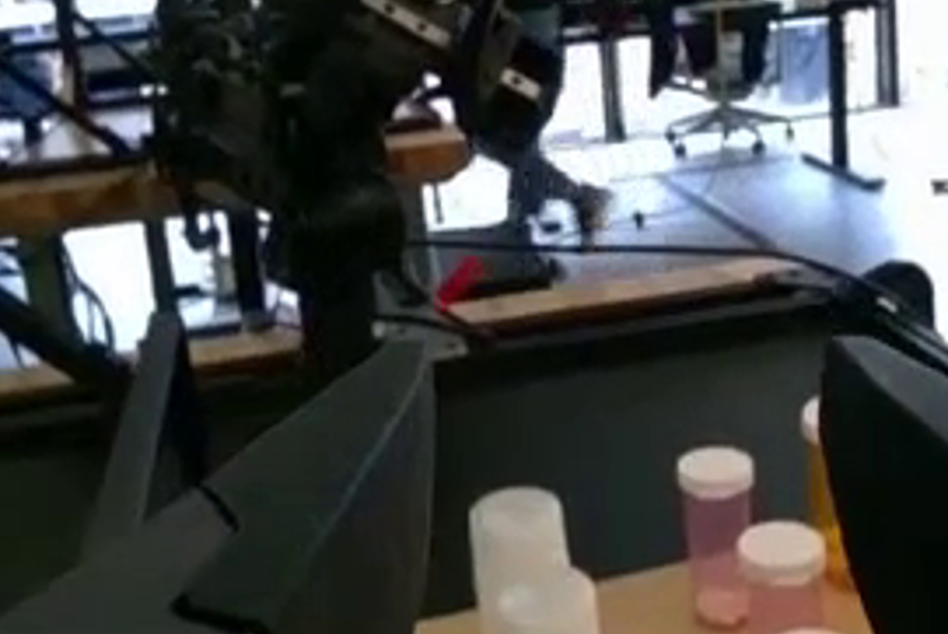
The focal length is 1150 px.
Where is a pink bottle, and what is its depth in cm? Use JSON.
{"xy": [711, 471], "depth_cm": 41.4}
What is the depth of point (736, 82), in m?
3.65
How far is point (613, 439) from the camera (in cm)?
67.9
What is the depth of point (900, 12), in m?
3.92
